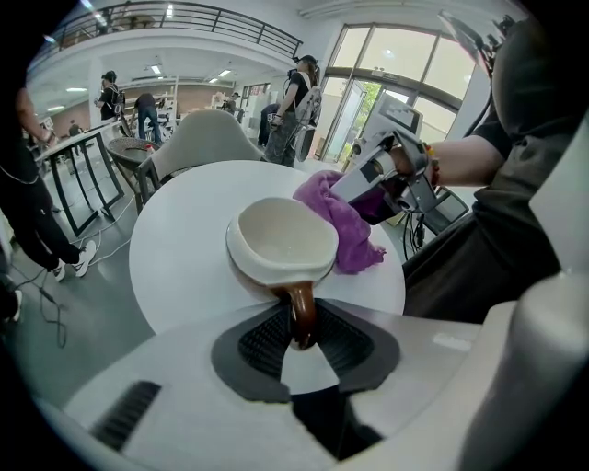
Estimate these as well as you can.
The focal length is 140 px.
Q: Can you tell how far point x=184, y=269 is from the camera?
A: Somewhere near 12.5 centimetres.
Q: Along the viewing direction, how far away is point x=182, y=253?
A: Close to 13.4 centimetres.
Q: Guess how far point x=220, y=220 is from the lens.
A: It's 19.0 centimetres away.
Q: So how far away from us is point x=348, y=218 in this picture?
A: The camera is 14.5 centimetres from point x=348, y=218.
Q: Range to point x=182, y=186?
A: The depth is 19.7 centimetres.
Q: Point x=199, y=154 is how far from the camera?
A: It's 49.6 centimetres away.
